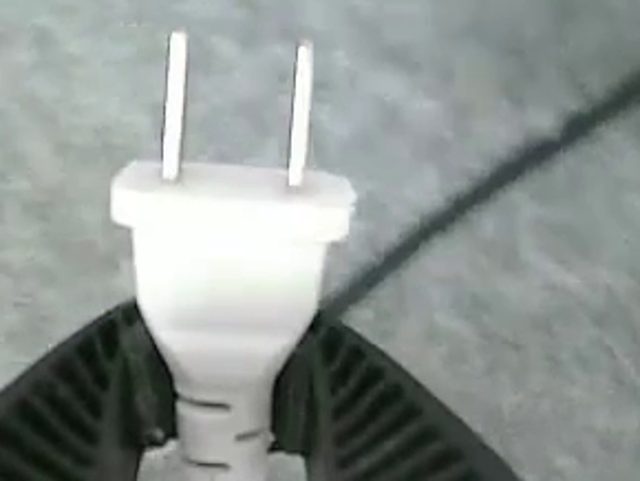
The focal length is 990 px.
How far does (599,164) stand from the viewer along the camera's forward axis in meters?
0.242

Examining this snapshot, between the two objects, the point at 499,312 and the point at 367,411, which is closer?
the point at 367,411

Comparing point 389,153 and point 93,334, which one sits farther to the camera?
point 389,153

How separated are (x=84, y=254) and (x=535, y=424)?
121mm

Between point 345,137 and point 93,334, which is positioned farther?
point 345,137

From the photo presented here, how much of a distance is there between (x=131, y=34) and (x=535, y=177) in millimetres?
102

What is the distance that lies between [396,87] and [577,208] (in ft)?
0.178

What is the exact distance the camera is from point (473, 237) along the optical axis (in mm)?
245

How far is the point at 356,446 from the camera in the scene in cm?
10.5

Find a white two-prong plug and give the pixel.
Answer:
[230,246]

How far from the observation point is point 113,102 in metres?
0.229

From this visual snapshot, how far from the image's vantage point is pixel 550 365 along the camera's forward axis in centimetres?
25.6

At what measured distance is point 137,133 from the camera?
0.759 feet

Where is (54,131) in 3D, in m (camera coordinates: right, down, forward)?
(-0.062, -0.025, 0.230)

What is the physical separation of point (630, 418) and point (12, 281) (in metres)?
0.159

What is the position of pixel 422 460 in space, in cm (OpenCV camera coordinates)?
(1.0, 2.2, 10.3)

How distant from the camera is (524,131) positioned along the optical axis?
23.8cm

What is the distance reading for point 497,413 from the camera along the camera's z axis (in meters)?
0.259
